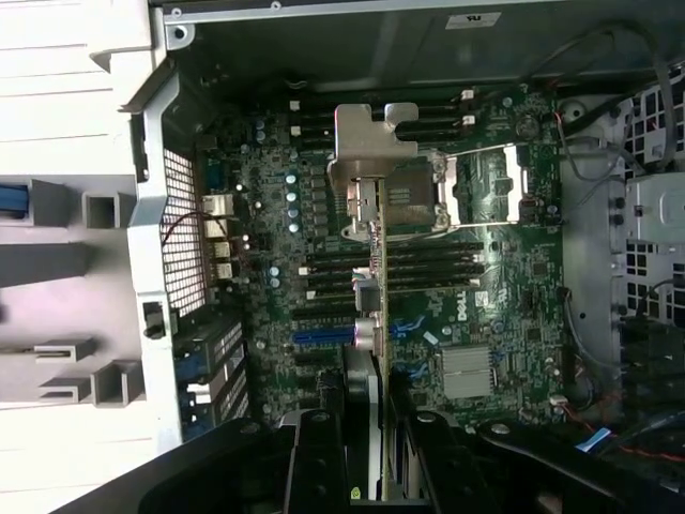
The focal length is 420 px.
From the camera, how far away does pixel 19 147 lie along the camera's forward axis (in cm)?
37.6

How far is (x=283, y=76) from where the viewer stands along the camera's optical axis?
0.320m

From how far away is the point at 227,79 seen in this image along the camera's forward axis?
1.017 ft

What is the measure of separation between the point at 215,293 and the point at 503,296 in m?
0.248

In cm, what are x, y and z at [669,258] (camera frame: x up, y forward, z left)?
(0.3, 33.3, -26.2)

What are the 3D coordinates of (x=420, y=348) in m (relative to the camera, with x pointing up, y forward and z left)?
(-0.076, 0.374, -0.070)

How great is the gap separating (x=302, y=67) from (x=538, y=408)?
1.159 feet

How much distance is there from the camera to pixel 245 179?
0.362 meters

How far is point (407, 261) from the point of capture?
0.366 m

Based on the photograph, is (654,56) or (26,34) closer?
(654,56)

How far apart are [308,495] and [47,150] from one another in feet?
1.388

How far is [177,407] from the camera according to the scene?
0.222 metres

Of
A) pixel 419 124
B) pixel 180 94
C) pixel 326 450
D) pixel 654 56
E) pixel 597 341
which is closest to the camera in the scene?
pixel 326 450

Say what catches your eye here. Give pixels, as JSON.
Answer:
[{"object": "matt metal bracket", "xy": [368, 139]}, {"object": "gpu", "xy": [368, 289]}]

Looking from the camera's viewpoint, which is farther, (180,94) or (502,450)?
(180,94)

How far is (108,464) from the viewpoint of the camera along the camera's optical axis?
0.392 metres

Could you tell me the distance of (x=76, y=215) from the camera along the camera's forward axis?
0.375 m

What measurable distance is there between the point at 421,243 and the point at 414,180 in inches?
2.15
